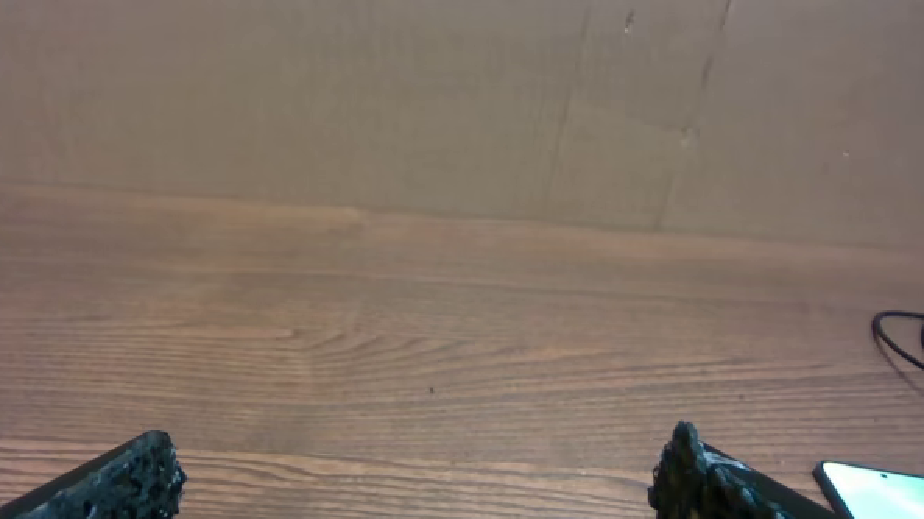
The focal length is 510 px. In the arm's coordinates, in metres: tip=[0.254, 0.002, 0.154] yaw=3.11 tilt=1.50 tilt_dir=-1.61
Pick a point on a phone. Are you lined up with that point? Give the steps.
Phone: pixel (873, 496)
Spot straight below the gripper: below the image
Offset right in the image ≈ 0.280 m
Offset up in the image ≈ 0.126 m
Image right, in the arm's axes = (cos(yaw), sin(yaw)) = (cos(3.11), sin(3.11)) = (-1.000, 0.032)
Image up, in the arm's axes = (-sin(yaw), cos(yaw)) = (-0.032, -1.000)
Move = offset right · image right + offset up · image up = 0.280 · (-1.000, 0.032) + 0.126 · (-0.032, -1.000) = (-0.284, -0.117) m
Target = tip + move = (0.254, 0.002) + (-0.284, -0.117) = (-0.030, -0.115) m
Distance to move = √((-0.284)² + (-0.117)²) = 0.307 m
Lined up (within 0.02 m)? 0.307 ≥ 0.02, so no
